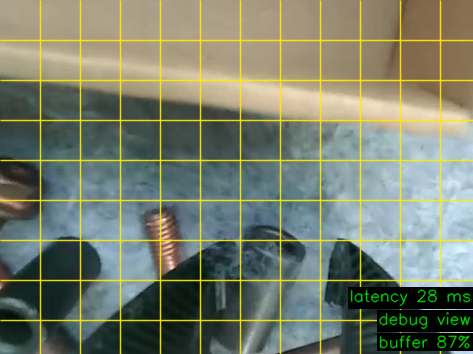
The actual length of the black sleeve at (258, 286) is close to 37 mm.
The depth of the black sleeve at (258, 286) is 111 mm.
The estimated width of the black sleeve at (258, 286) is 17 mm.
